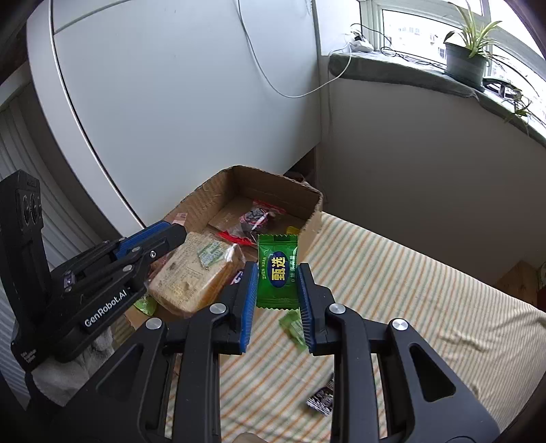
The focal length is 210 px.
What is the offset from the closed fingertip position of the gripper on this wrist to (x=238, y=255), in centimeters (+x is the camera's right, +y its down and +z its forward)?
(-4.4, 1.1, 11.8)

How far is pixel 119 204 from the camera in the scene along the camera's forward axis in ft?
0.845

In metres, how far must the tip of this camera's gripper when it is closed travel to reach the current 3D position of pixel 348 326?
0.068

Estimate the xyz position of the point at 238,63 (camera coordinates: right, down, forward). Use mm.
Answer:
(-68, -294, 324)

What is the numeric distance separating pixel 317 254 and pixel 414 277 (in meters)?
0.137

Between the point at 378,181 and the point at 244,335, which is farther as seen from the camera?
the point at 378,181

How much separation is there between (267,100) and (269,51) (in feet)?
0.404

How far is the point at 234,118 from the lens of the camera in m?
0.384

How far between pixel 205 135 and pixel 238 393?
393mm

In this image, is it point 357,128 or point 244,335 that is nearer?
point 244,335

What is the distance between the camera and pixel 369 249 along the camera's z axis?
258 millimetres

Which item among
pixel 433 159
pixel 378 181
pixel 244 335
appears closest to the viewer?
pixel 244 335

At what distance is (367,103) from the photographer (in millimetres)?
510

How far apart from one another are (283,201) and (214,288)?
0.517 feet

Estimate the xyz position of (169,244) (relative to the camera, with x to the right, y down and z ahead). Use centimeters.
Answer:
(-7.9, 2.2, 14.4)

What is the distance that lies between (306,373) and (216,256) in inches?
6.67

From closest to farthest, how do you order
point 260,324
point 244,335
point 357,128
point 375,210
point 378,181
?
1. point 244,335
2. point 260,324
3. point 357,128
4. point 378,181
5. point 375,210

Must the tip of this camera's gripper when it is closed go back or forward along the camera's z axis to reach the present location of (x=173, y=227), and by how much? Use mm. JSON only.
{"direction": "forward", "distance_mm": 24}

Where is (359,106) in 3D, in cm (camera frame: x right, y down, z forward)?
(25.6, -32.9, 53.5)

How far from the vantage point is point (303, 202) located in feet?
0.924

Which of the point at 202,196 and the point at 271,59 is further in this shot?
the point at 271,59

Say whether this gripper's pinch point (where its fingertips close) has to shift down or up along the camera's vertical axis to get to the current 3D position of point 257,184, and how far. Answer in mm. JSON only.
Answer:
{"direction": "up", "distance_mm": 85}

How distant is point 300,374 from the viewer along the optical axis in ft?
0.558

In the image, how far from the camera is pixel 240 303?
82 mm

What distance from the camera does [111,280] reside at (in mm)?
93

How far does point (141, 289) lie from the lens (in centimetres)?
9.9

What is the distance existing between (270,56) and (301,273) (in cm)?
46.8
